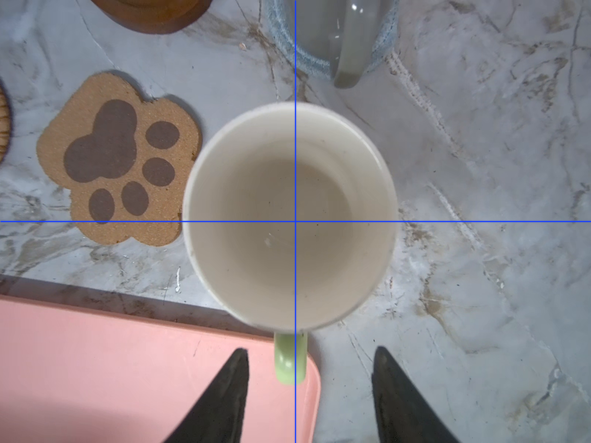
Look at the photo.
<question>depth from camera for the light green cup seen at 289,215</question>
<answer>About 7.6 inches.</answer>
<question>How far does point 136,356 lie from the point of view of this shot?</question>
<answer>Roughly 8.4 inches.</answer>
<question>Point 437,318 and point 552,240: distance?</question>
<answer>4.7 inches</answer>
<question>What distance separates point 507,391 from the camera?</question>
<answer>I'd estimate 8.4 inches.</answer>
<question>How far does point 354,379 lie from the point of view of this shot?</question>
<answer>It's roughly 8.4 inches from the lens.</answer>
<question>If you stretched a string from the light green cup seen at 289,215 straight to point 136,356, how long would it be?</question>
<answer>roughly 6.6 inches</answer>
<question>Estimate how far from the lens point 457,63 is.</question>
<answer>The depth is 7.6 inches.</answer>
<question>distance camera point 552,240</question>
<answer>8.0 inches from the camera.</answer>
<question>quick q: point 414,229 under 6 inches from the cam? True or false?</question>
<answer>false</answer>
